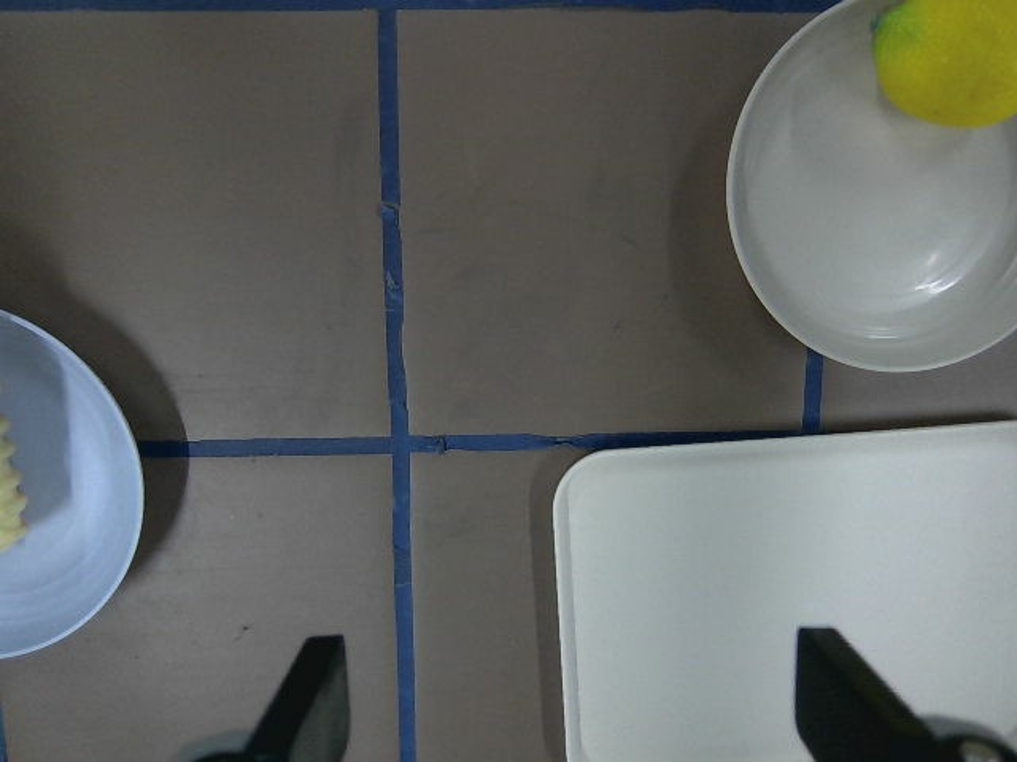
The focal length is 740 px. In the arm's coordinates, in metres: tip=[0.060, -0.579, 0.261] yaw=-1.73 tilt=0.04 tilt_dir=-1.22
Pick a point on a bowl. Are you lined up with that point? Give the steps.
Bowl: pixel (75, 459)
Going straight down, the gripper lands at: (516, 440)
Offset right in the picture ≈ -0.248 m
Offset up in the picture ≈ -0.004 m
Picture right, in the arm's axes = (cos(yaw), sin(yaw)) = (cos(-1.73), sin(-1.73)) = (-0.159, -0.987)
Picture up, in the arm's axes = (-sin(yaw), cos(yaw)) = (0.987, -0.159)
Move = offset right × picture right + offset up × picture up = -0.248 × (-0.159, -0.987) + (-0.004) × (0.987, -0.159) = (0.035, 0.245) m
Target = tip + move = (0.060, -0.579) + (0.035, 0.245) = (0.095, -0.334) m
Distance to move = √(0.035² + 0.245²) = 0.247 m
Lined up (within 0.02 m)? 0.247 ≥ 0.02, so no
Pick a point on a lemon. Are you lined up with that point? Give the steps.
Lemon: pixel (944, 54)
Going straight down, the gripper lands at: (516, 440)
Offset right in the picture ≈ 0.203 m
Offset up in the picture ≈ 0.190 m
Picture right, in the arm's axes = (cos(yaw), sin(yaw)) = (cos(-1.73), sin(-1.73)) = (-0.159, -0.987)
Picture up, in the arm's axes = (-sin(yaw), cos(yaw)) = (0.987, -0.159)
Move = offset right × picture right + offset up × picture up = 0.203 × (-0.159, -0.987) + 0.190 × (0.987, -0.159) = (0.155, -0.231) m
Target = tip + move = (0.060, -0.579) + (0.155, -0.231) = (0.215, -0.810) m
Distance to move = √(0.155² + (-0.231)²) = 0.278 m
Lined up (within 0.02 m)? 0.278 ≥ 0.02, so no
